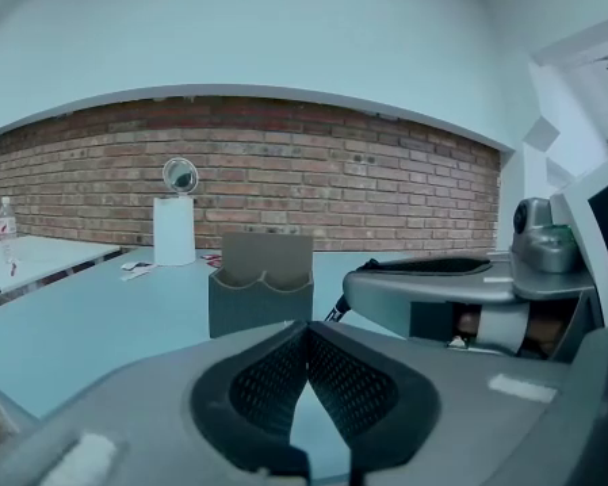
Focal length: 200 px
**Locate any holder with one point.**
(x=262, y=293)

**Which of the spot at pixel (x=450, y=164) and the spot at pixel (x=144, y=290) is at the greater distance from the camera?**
The spot at pixel (x=450, y=164)

